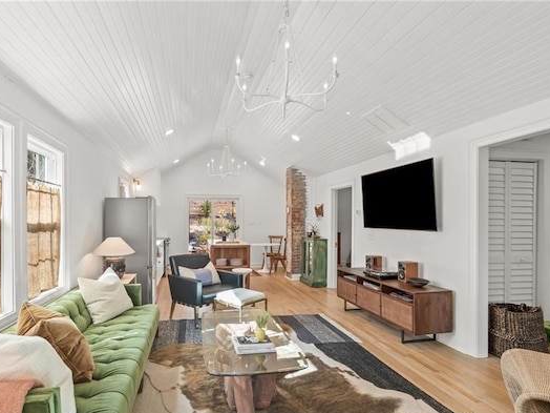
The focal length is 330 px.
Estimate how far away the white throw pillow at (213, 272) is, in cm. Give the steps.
Edge pixels: (207, 263), (219, 283)
Physical size ≈ 34.2 cm
Apparent size = √((219 − 207)² + (283 − 263)²) = 23 px
Depth = focal length × physical size ÷ apparent size = 330 × 34.2 ÷ 23 = 490.7 cm
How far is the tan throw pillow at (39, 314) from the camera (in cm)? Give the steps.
Edge pixels: (17, 334), (60, 312)
Physical size ≈ 29.0 cm
Apparent size = √((60 − 17)² + (334 − 312)²) = 48 px
Depth = focal length × physical size ÷ apparent size = 330 × 29.0 ÷ 48 = 199.4 cm
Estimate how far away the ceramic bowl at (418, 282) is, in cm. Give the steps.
Edge pixels: (406, 279), (428, 284)
Physical size ≈ 24.4 cm
Apparent size = √((428 − 406)² + (284 − 279)²) = 23 px
Depth = focal length × physical size ÷ apparent size = 330 × 24.4 ÷ 23 = 350.1 cm
